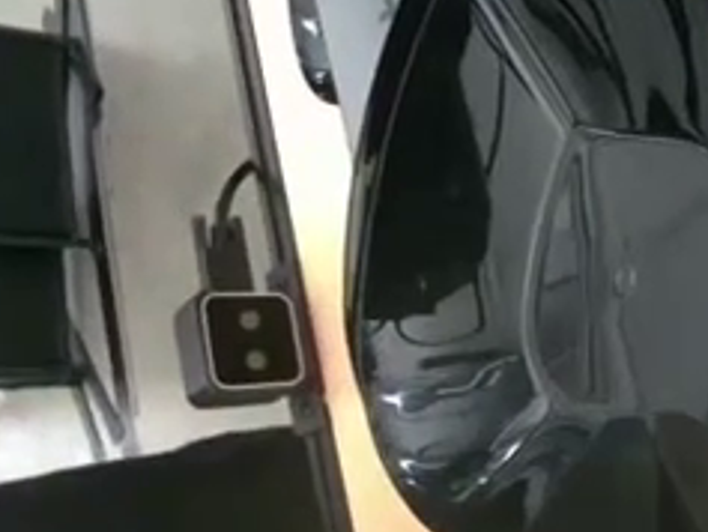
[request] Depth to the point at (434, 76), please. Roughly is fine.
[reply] I'd say 6 in.
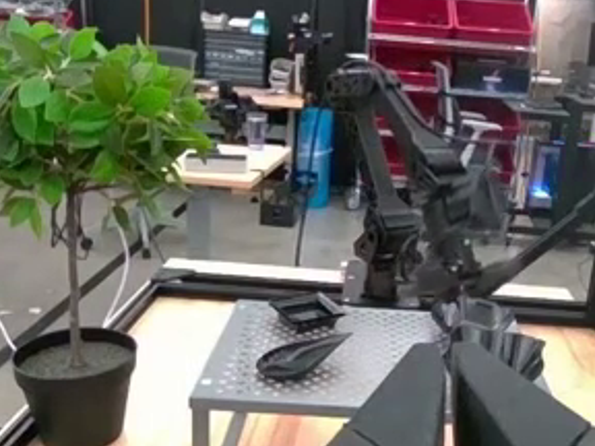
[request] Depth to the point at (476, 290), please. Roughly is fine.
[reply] I'd say 37 in.
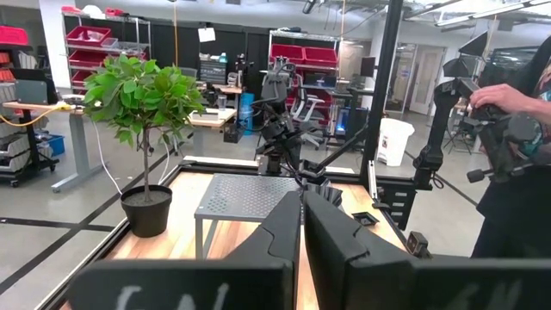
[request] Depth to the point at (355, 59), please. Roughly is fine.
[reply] I'd say 180 in.
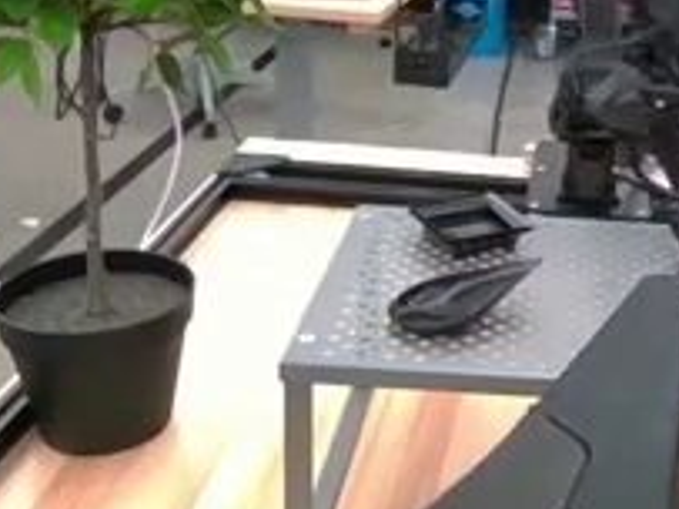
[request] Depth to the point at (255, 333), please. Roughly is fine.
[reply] I'd say 35 in.
